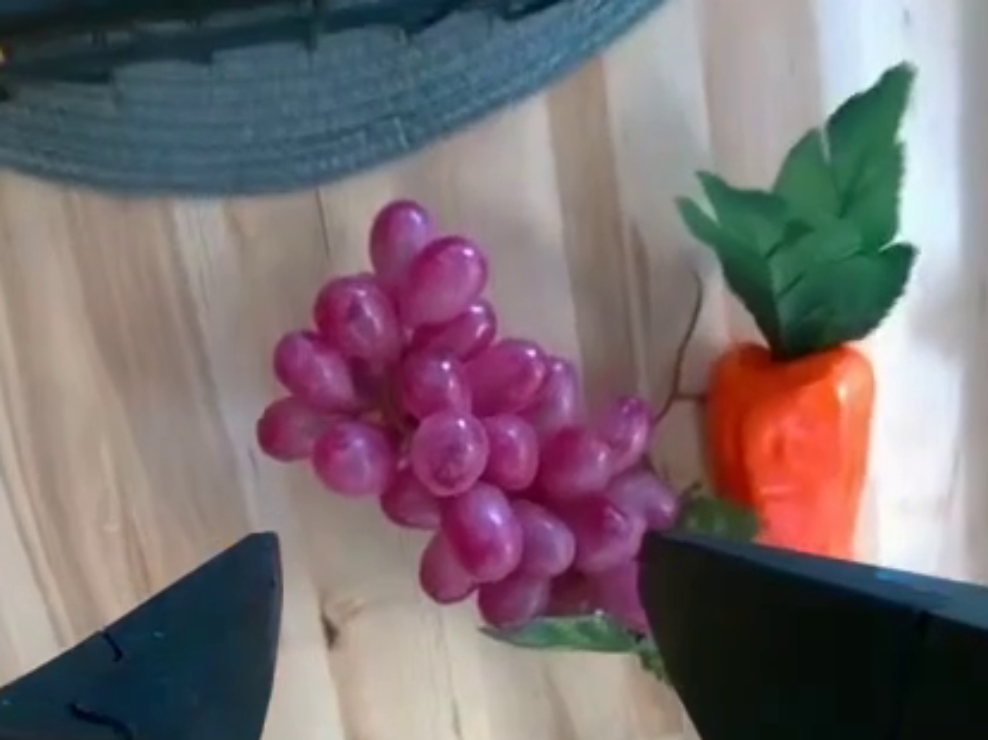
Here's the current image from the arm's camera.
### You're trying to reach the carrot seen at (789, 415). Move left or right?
right

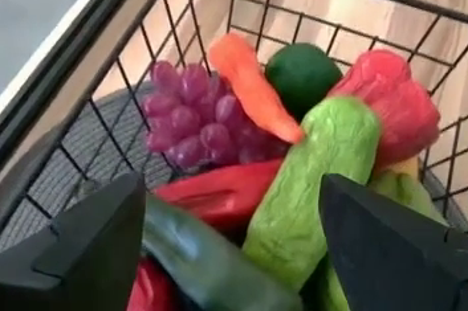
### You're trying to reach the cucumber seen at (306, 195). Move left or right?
right

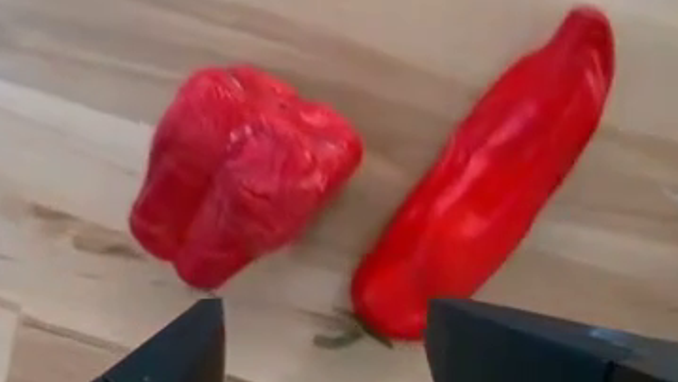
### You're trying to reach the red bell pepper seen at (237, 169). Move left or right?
left

